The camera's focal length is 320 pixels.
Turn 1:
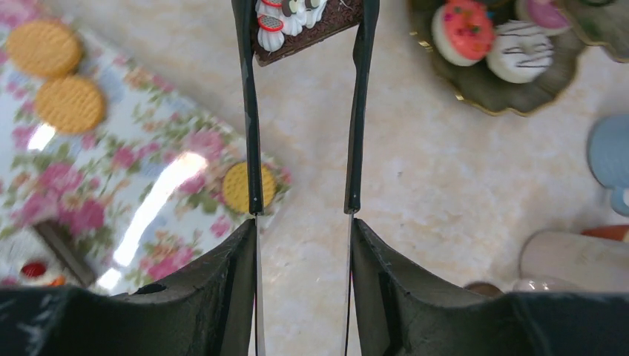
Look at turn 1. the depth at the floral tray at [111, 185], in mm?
Roughly 274 millimetres.
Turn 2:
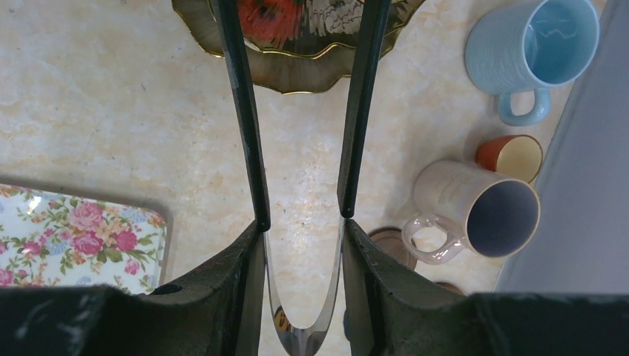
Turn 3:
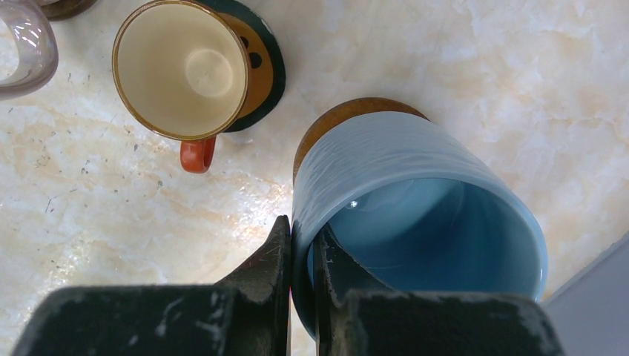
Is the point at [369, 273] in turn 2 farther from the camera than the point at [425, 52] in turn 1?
No.
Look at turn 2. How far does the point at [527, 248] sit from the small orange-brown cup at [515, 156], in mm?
Roughly 206 millimetres.
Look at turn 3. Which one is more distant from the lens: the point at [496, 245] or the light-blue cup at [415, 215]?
The light-blue cup at [415, 215].
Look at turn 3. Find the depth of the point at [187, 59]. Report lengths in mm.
Roughly 196 millimetres.
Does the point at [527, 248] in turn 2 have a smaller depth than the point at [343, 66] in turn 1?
No.
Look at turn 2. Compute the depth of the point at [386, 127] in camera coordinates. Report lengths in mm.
Roughly 398 millimetres.
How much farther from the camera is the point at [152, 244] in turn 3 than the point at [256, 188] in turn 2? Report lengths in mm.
117 millimetres.
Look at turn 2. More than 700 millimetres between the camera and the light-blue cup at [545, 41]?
No.
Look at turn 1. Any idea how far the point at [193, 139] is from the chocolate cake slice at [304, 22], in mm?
Roughly 178 millimetres.
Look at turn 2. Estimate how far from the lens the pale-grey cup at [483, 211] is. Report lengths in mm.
Roughly 377 millimetres.
